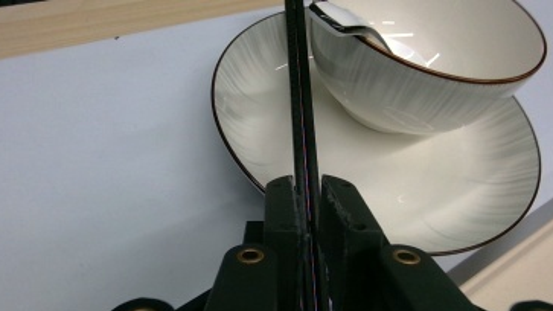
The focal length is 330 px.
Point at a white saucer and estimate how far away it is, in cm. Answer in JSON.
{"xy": [448, 185], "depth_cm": 18.5}
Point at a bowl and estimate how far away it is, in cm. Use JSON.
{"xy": [468, 48], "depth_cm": 18.8}
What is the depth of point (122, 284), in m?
0.142
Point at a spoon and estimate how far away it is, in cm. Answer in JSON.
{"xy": [345, 25], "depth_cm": 11.0}
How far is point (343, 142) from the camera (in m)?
0.193
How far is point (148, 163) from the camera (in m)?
0.176
